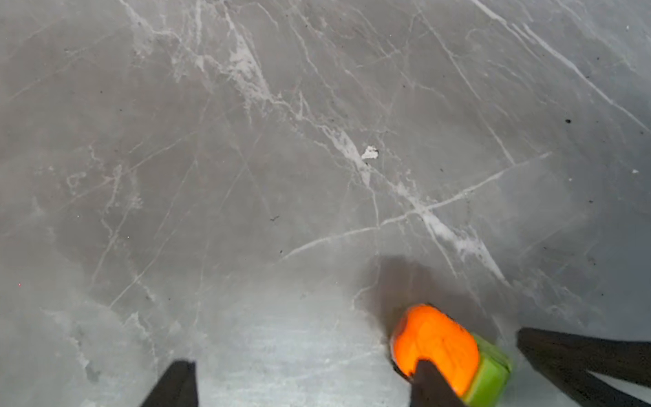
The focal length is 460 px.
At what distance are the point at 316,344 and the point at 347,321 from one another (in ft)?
0.053

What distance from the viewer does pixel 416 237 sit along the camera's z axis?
0.219 meters

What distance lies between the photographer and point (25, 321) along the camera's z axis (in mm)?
188

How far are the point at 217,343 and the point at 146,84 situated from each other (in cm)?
10.8

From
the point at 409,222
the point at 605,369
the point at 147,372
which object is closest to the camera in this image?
the point at 605,369

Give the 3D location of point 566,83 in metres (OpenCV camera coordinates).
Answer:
(0.121, -0.058, 0.233)

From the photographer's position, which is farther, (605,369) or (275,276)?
(275,276)

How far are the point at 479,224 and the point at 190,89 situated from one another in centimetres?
14.5

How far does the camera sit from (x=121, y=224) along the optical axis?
7.65 inches

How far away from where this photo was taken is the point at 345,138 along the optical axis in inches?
8.34

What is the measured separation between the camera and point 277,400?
0.681 ft

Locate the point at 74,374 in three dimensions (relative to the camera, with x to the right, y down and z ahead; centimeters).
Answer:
(-10.0, 6.2, 19.2)

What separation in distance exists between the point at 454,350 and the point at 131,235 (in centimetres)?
13.5

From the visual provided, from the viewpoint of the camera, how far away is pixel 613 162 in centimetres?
23.8

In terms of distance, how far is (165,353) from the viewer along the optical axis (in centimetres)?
19.9

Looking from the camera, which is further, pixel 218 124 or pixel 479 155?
pixel 479 155

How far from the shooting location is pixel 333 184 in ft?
0.692

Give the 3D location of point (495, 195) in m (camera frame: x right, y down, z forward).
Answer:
(0.080, -0.005, 0.226)

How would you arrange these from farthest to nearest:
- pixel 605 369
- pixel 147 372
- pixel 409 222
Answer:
pixel 409 222 > pixel 147 372 > pixel 605 369

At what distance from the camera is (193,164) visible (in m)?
0.199

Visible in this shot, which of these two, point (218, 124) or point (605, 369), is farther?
point (218, 124)

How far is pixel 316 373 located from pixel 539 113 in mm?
156

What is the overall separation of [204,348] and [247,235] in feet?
0.151
